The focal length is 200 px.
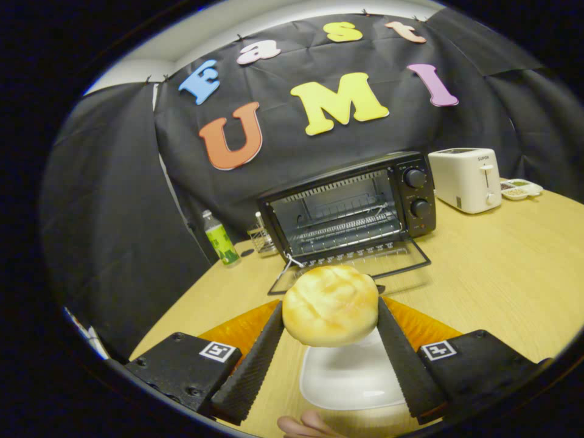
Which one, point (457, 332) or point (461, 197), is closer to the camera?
point (457, 332)

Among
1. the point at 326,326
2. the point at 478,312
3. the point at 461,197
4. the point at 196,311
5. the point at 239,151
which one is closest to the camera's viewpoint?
the point at 326,326

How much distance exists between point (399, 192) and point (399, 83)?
69.6cm

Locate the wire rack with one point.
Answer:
[344, 229]

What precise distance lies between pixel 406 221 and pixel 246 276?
0.40 m

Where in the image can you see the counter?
[521, 255]

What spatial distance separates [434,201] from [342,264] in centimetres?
22.3

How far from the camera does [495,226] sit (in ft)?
0.78

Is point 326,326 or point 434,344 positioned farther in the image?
point 326,326

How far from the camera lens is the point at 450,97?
0.48m

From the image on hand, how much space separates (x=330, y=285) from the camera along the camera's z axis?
0.406 feet

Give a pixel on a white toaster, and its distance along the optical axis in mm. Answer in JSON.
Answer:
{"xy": [467, 179], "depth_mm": 288}

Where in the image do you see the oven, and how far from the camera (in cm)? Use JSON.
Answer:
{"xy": [350, 204], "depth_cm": 54.5}

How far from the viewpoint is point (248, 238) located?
875mm

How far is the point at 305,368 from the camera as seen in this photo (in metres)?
0.15

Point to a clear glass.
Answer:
(261,238)

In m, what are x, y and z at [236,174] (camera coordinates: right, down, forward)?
(-0.240, -0.211, 0.804)

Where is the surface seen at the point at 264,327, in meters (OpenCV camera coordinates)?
(-0.019, 0.072, 0.100)

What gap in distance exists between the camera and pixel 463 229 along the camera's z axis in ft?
0.95

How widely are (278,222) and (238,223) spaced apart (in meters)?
0.51

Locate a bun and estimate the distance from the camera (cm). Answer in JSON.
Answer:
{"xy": [330, 306], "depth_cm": 11.0}

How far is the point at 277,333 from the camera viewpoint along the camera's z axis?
0.11m

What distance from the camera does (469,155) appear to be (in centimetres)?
26.6
